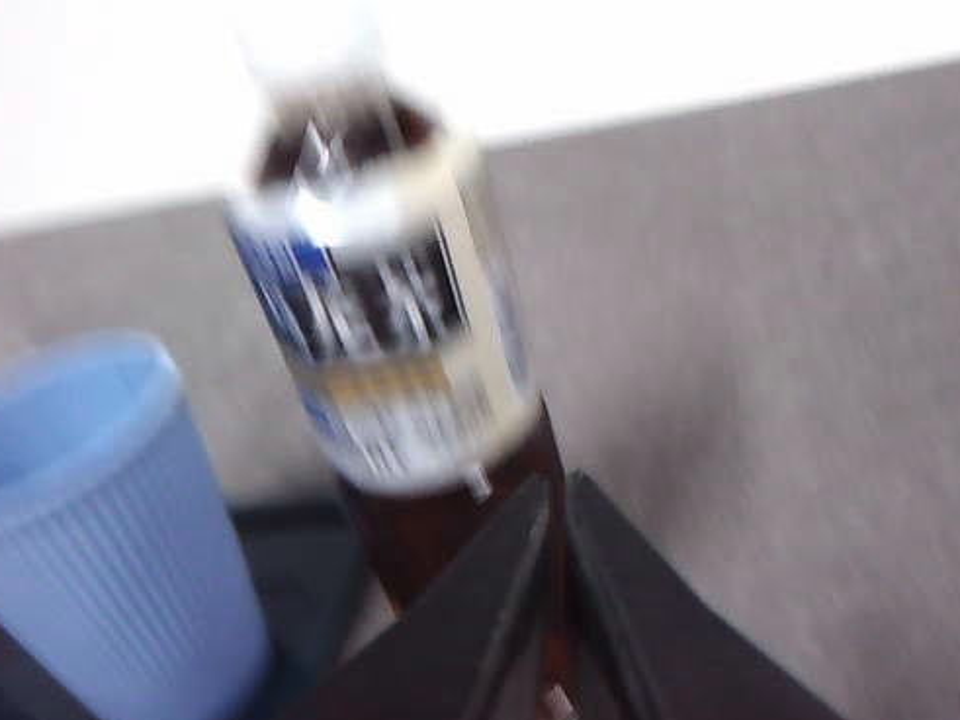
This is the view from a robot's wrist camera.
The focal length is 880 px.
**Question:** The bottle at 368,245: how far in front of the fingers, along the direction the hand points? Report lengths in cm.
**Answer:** Approx. 6.5 centimeters.

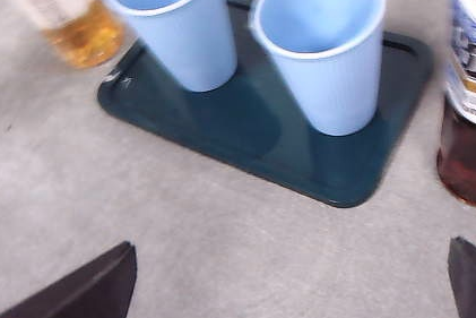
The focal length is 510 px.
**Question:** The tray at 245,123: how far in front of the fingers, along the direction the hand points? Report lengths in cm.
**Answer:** Approx. 28.6 centimeters.

